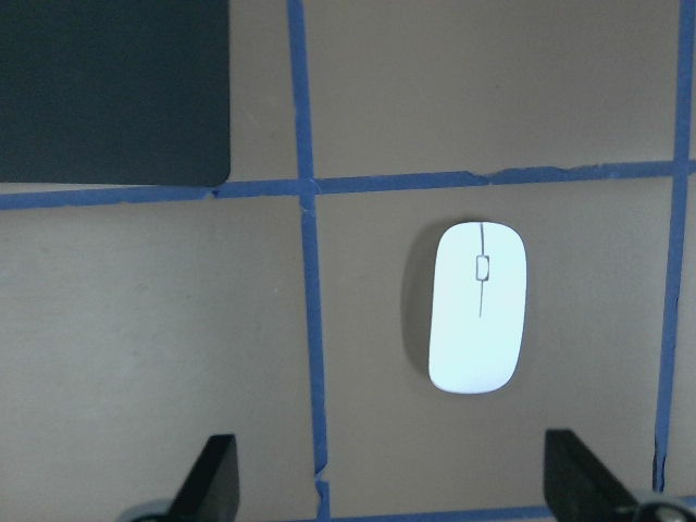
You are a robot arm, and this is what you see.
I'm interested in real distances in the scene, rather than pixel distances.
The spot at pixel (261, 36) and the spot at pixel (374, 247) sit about 146 millimeters from each other.
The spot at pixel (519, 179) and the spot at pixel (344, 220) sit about 115 millimeters from each other.
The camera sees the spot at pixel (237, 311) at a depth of 335 millimeters.
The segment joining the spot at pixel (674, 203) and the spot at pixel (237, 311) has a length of 294 millimeters.
